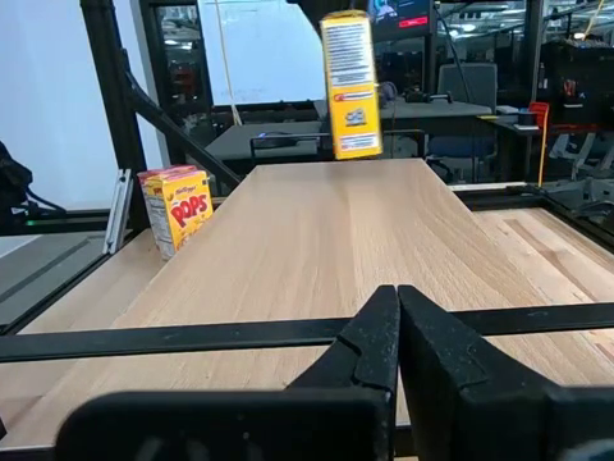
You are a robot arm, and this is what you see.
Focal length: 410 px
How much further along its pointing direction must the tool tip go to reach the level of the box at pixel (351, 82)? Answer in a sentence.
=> Depth-wise, along the approach, the box at pixel (351, 82) lies in front of the fingers by 29.6cm.
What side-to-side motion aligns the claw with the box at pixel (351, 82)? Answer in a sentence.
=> The left-right offset of the box at pixel (351, 82) with respect to the end effector is 1.6cm left.
